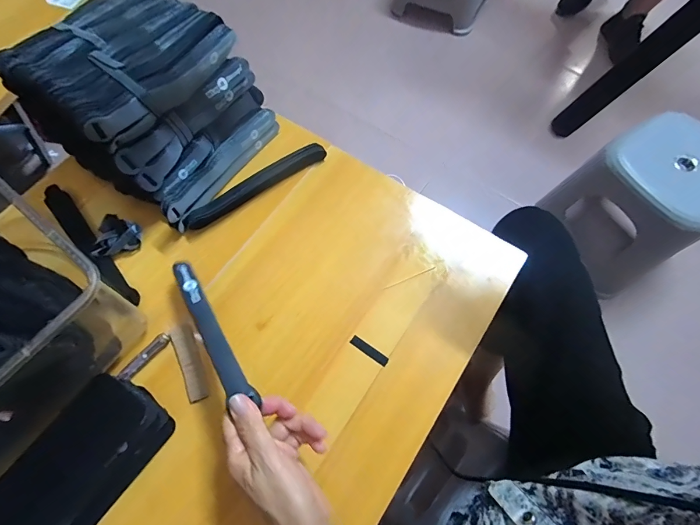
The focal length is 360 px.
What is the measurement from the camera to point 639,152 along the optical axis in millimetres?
775

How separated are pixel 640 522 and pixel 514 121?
1.593 metres

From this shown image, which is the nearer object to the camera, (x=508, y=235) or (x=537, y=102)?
(x=508, y=235)

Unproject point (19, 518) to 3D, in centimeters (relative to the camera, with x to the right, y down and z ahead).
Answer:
(-29.4, 22.8, 32.4)

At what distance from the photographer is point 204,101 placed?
1.447 ft

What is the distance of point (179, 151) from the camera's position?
0.449 metres

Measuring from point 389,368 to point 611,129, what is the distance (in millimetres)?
1301

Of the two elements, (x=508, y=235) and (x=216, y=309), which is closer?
(x=216, y=309)

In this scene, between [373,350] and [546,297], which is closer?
[373,350]

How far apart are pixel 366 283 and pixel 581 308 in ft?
0.946

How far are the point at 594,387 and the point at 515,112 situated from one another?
135.2 cm

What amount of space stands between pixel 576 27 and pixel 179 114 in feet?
4.826

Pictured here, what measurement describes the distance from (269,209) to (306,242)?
0.083 meters

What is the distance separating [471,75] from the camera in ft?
5.056

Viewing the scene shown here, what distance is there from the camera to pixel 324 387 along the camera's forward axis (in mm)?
393

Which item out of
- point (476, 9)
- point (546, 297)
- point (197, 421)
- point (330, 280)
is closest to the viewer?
point (197, 421)

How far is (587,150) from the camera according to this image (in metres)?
1.342

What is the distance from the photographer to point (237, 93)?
0.475m

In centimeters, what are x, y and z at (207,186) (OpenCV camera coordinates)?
(-18.1, -9.6, 46.2)

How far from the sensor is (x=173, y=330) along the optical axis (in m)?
0.421

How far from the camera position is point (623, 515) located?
0.832ft

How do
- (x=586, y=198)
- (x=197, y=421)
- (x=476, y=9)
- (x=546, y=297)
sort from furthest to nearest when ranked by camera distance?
(x=476, y=9), (x=586, y=198), (x=546, y=297), (x=197, y=421)

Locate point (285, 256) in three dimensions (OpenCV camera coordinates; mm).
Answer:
(-82, -7, 458)
